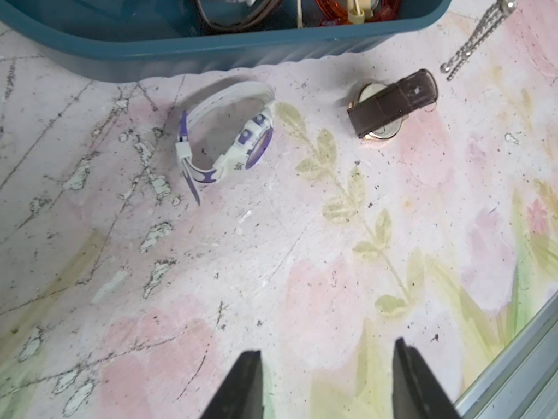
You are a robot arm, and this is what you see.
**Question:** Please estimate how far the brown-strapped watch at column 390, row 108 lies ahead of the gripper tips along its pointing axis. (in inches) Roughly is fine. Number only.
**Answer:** 6

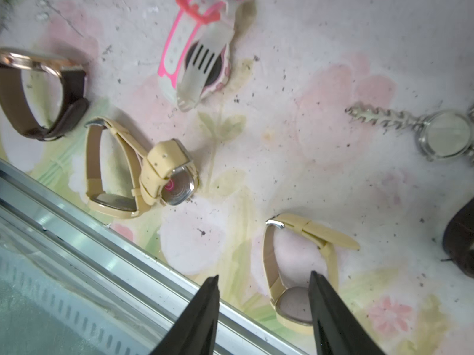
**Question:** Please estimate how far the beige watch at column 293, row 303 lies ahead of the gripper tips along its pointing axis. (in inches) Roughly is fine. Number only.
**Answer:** 1

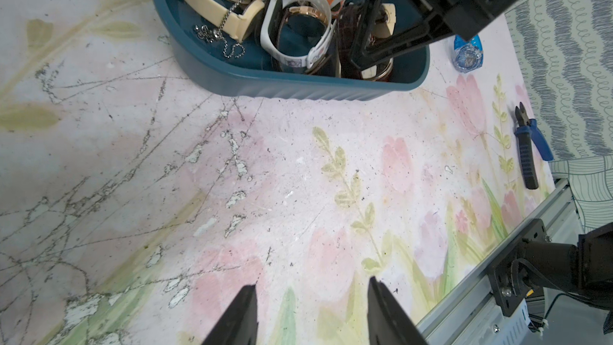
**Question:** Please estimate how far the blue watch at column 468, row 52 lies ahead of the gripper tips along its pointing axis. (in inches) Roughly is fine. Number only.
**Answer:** 13

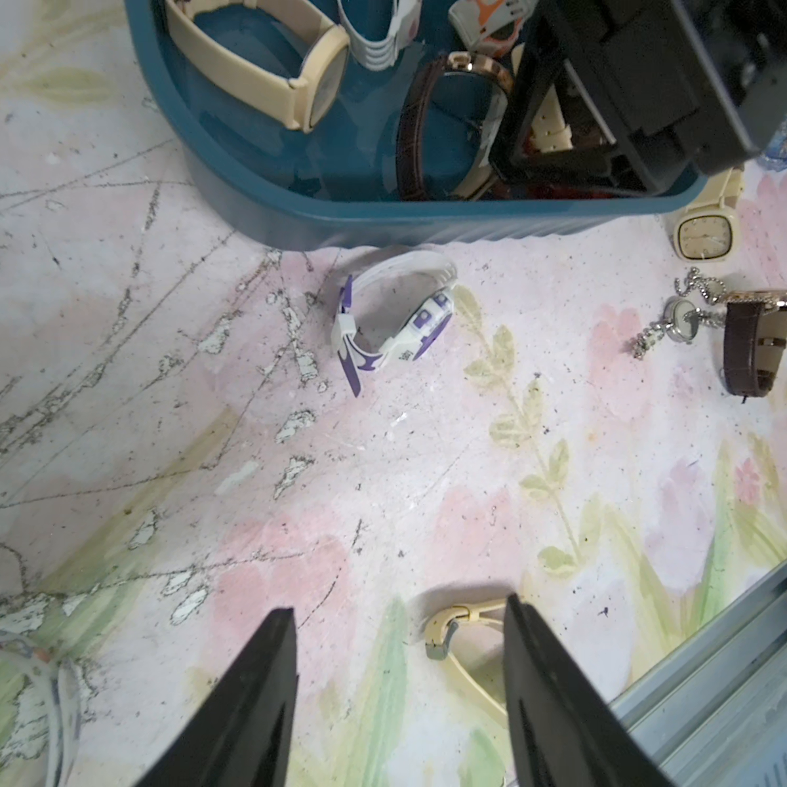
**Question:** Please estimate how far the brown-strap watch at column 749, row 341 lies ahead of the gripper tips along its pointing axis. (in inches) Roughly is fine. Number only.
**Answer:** 8

